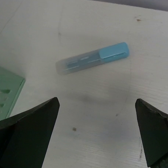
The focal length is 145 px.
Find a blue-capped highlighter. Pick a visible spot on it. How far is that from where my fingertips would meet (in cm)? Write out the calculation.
Where the fingertips would meet: at (96, 102), depth ≈ 14.9 cm
Blue-capped highlighter: at (93, 58), depth ≈ 22.8 cm
Ahead = object depth − fingertip depth = 22.8 − 14.9 = 7.9 cm
Right of the fingertips ≈ -0.8 cm
Down from the fingertips ≈ -6.0 cm
Total distance = √(ahead² + right² + down²) = √(7.9² + (-0.8)² + (-6.0)²) = 10.0 cm
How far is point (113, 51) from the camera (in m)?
0.22
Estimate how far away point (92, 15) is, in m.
0.24
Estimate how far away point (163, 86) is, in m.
0.23
